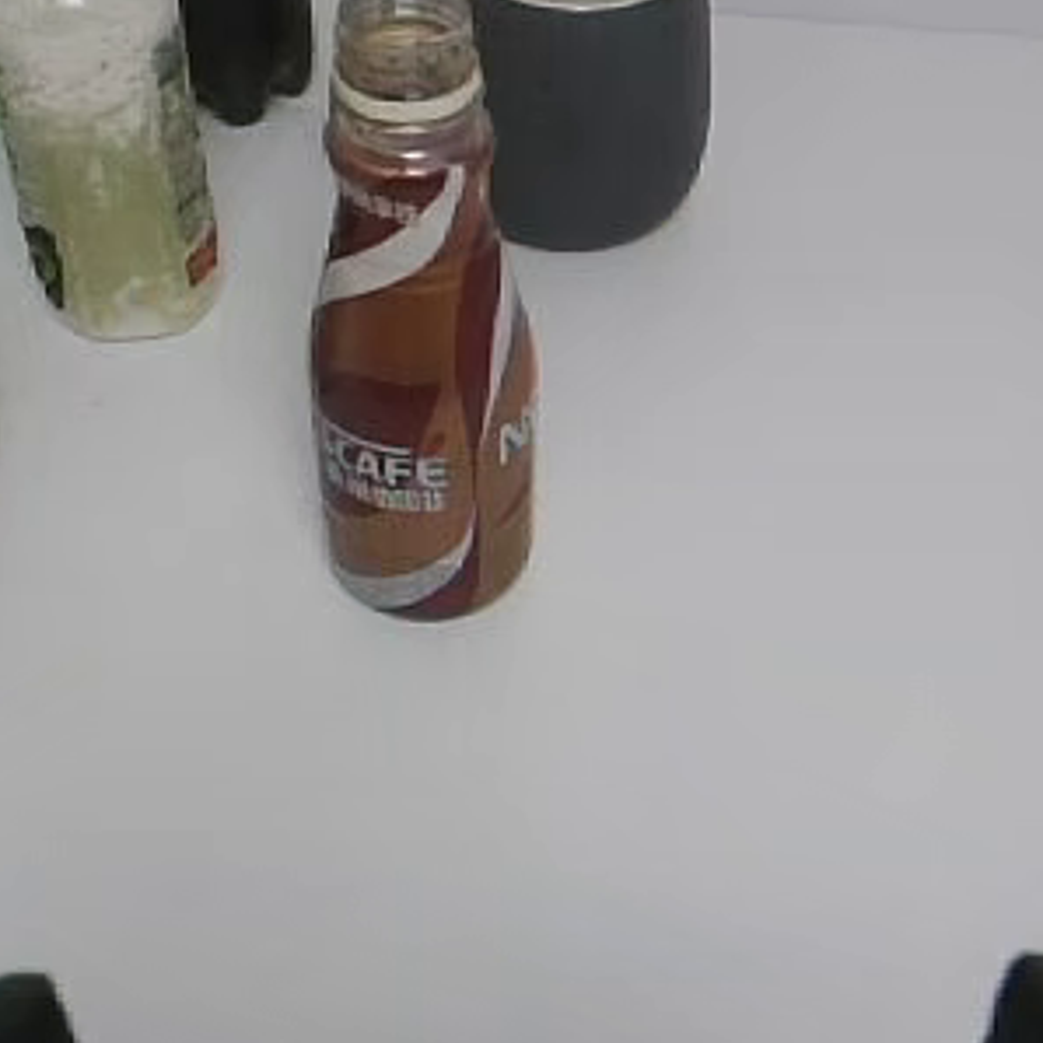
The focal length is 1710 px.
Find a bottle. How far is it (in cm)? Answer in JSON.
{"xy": [421, 351], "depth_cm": 38.6}
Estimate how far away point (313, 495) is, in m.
0.48
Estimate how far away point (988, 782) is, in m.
0.42
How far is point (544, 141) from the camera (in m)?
0.52
